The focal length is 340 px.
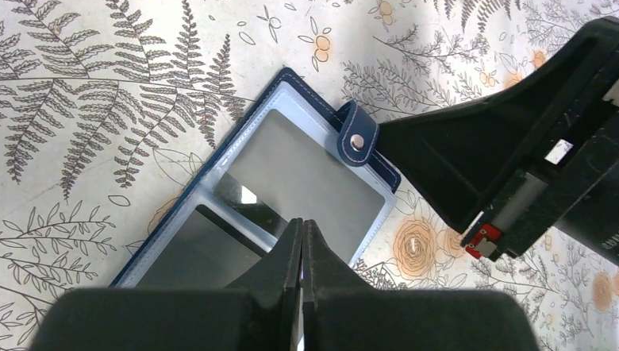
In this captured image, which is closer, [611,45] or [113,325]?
[113,325]

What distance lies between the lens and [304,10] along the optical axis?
204 millimetres

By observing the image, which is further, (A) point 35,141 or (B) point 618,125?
(A) point 35,141

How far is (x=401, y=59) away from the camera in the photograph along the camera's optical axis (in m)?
0.237

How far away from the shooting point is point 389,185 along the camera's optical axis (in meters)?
0.224

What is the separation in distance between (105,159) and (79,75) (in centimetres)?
3.8

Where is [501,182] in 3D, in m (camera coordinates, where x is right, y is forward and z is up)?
(0.083, 0.147, -0.003)

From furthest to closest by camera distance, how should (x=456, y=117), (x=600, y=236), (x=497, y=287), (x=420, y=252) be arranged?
(x=497, y=287) → (x=420, y=252) → (x=456, y=117) → (x=600, y=236)

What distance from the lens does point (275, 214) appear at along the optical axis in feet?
0.606

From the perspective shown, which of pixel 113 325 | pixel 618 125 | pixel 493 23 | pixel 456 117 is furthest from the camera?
pixel 493 23

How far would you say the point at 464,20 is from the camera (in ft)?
0.891

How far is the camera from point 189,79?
171 mm

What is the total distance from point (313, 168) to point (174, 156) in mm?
75

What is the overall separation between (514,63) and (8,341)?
1.242 ft

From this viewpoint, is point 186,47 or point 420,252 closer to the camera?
point 186,47

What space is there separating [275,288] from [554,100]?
118 mm

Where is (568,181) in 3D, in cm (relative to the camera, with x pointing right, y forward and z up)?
(9.2, 12.0, -0.2)

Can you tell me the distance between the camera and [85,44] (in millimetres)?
151

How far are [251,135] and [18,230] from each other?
108 mm

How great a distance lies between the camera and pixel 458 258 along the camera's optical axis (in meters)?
0.249

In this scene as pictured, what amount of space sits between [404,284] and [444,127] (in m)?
0.109

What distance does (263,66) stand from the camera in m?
0.190

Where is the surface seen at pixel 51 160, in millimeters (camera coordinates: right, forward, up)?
(-108, 142, 6)
